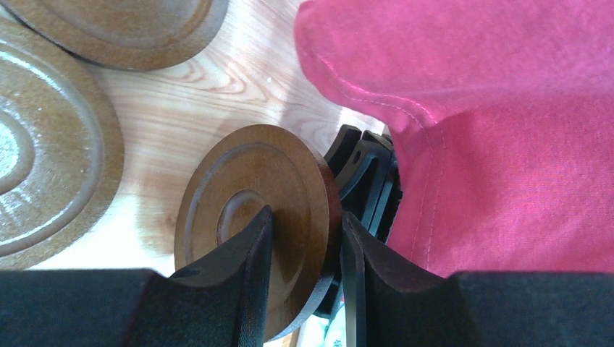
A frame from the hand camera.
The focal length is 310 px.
What's the camera's distance to the point at [240, 271] (mm)?
Around 75 mm.
What's the camera's distance to the point at [294, 192] (mm)?
Around 137 mm.
What's the camera's distance to the point at [260, 191] (mm)?
Around 152 mm.
What's the camera's distance to the point at [106, 244] (mm)?
Around 168 mm.
What's the camera's distance to the point at [232, 52] (mm)?
Around 198 mm.
What's the camera's distance to the point at [383, 221] (mm)?
Around 163 mm.
depth from camera for the point at [358, 294]
Measure in mm.
Looks like 82 mm.
